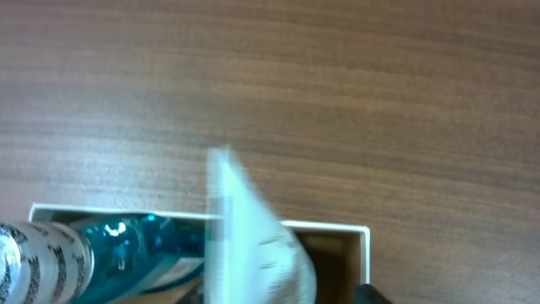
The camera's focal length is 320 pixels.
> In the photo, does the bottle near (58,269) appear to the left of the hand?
Yes.
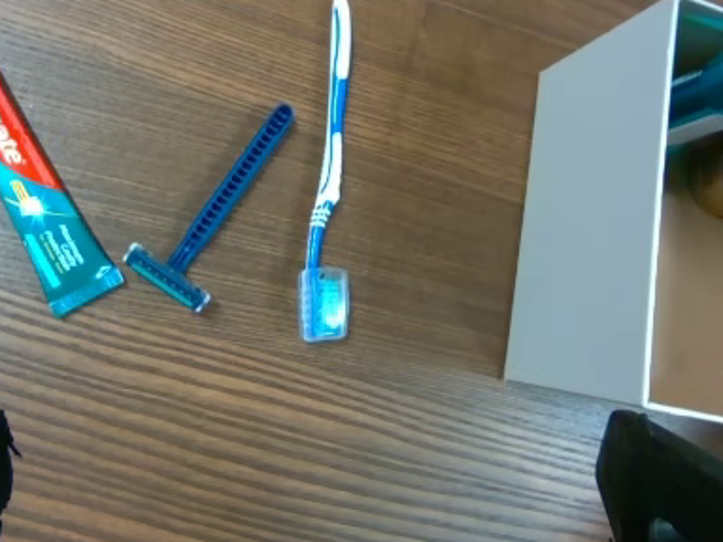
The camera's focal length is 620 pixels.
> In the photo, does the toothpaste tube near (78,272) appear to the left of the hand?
Yes.
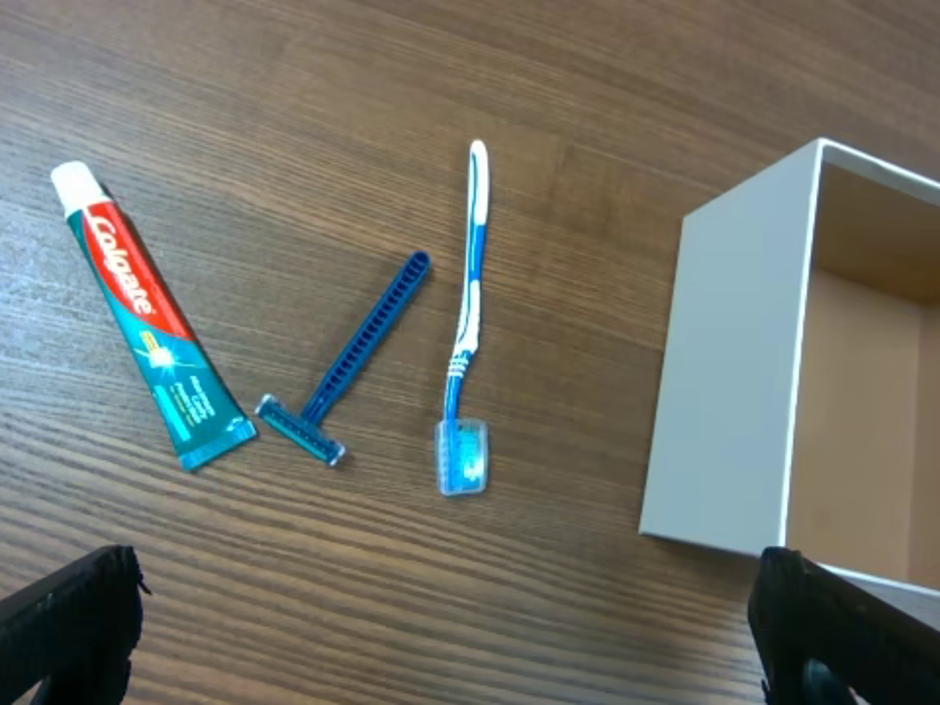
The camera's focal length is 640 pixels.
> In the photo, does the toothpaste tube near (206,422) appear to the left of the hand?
Yes.
